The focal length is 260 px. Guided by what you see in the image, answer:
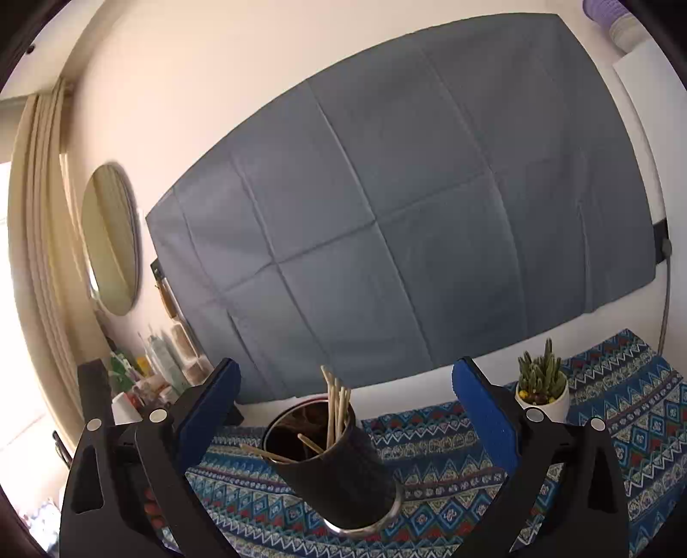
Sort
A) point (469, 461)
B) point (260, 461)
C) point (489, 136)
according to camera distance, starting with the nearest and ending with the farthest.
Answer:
point (469, 461) < point (489, 136) < point (260, 461)

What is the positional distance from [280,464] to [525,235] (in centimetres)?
46.4

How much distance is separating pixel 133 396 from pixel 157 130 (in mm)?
932

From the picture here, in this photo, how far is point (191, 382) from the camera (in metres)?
0.644

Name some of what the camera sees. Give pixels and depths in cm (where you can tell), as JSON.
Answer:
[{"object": "round mirror", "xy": [112, 241]}, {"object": "cup", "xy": [344, 477], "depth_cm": 19.9}, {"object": "white pot", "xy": [543, 386], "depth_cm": 22.1}]

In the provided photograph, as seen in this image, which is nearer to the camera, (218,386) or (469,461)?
(218,386)

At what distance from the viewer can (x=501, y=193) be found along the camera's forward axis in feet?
1.145

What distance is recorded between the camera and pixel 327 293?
490mm

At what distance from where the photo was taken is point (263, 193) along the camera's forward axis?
468 mm

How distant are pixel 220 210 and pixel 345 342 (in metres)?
0.385

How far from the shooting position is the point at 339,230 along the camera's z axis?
44.8 cm

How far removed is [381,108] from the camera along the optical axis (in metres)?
0.362

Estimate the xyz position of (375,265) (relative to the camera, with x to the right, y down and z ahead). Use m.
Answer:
(0.057, -0.035, 0.448)

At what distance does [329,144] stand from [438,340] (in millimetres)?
400

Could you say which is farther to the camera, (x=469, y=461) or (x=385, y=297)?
(x=385, y=297)

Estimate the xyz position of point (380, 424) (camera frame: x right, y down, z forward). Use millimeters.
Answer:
(66, 240, 412)

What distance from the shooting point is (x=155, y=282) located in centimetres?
65.2

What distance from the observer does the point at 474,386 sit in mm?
88
